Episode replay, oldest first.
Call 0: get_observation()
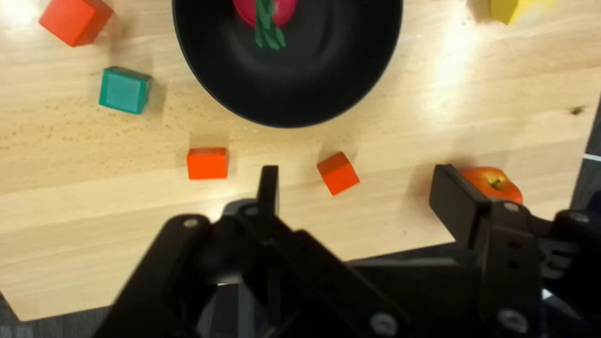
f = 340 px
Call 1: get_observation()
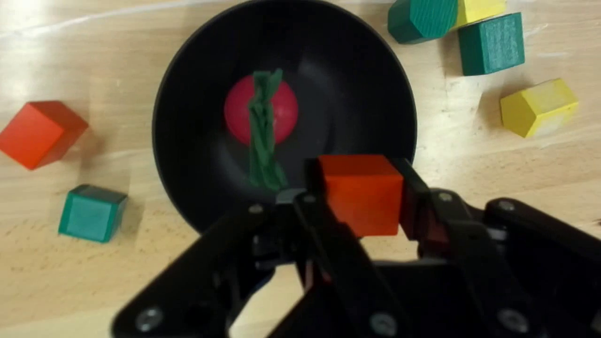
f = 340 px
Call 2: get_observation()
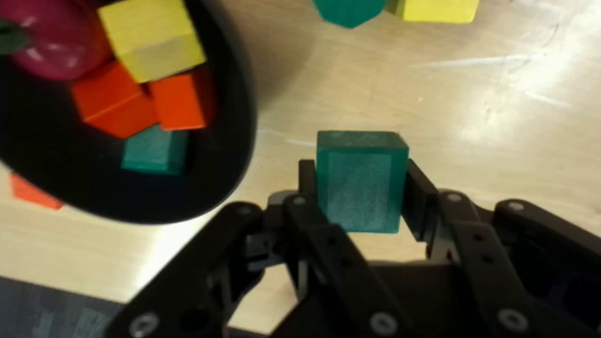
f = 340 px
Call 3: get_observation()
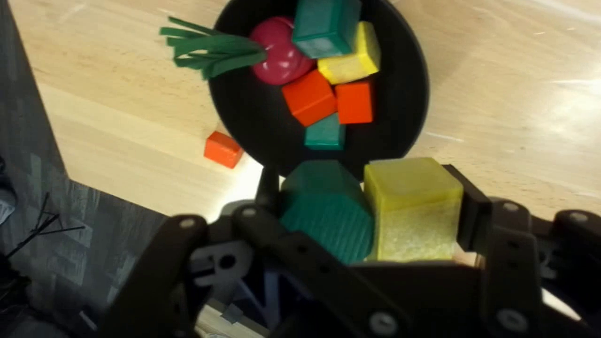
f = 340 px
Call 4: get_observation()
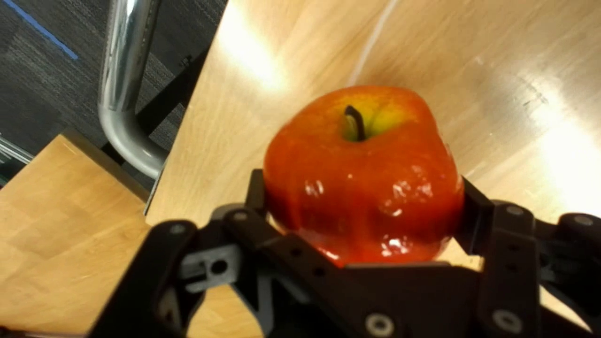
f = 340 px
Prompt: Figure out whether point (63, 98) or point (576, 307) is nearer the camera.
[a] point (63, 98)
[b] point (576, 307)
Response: b

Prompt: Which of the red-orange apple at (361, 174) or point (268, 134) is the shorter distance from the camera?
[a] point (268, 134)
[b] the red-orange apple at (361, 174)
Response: b

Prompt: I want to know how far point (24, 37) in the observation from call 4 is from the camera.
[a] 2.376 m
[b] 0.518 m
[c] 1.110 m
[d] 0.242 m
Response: c

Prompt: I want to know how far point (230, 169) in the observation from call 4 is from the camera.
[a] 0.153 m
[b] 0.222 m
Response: b

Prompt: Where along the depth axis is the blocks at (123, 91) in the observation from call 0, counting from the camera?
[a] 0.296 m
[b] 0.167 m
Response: a

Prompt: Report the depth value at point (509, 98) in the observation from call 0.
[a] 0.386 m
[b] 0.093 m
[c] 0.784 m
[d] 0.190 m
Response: a

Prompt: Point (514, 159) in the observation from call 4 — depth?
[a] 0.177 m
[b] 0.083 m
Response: a

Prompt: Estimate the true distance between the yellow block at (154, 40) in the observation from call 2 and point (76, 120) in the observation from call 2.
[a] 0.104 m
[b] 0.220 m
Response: a

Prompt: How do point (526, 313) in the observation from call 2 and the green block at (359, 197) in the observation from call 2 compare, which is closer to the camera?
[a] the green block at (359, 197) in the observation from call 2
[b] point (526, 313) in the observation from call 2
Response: b

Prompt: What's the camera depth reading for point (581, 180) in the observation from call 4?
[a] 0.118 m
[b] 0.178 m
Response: b

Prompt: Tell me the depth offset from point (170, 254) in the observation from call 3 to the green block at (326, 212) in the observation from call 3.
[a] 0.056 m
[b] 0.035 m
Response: b

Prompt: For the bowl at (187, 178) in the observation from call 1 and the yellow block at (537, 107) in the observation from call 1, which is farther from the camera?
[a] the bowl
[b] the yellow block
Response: b

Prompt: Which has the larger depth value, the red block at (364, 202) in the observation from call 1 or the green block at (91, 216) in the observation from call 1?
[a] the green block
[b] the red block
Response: a

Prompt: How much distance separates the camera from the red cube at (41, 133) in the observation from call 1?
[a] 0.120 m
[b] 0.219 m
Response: b

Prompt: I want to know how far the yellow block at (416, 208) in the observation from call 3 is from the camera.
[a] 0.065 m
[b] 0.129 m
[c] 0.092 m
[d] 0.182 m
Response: b

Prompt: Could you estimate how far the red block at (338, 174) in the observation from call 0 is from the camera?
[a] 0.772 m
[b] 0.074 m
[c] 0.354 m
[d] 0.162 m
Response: c

